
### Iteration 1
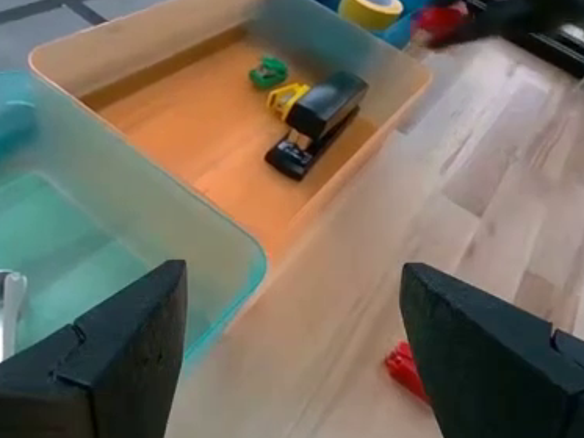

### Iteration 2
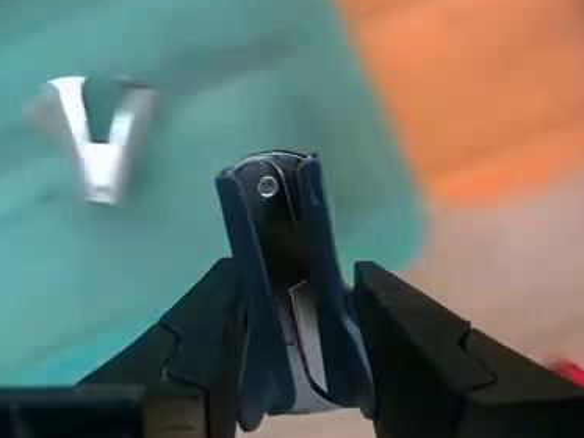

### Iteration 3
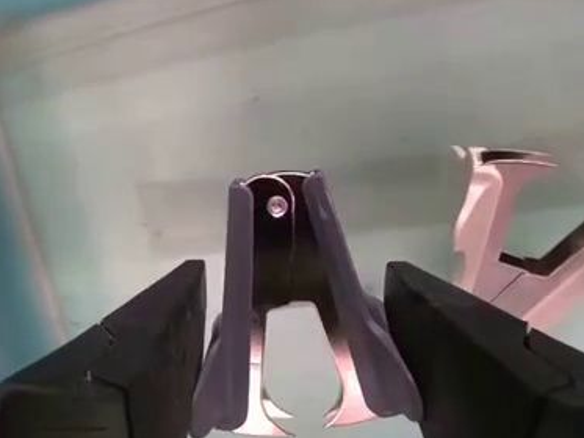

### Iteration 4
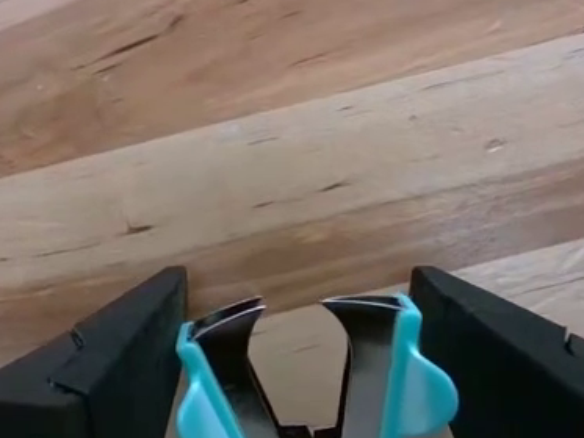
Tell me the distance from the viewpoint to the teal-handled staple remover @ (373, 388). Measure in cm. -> 8.6
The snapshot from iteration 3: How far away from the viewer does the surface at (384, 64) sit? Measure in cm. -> 13.6
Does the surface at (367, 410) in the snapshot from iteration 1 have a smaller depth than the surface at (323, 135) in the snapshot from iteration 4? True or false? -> false
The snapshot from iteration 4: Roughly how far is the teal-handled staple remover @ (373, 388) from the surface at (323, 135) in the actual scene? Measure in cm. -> 5.1
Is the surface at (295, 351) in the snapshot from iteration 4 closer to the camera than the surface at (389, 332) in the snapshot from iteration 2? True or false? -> false
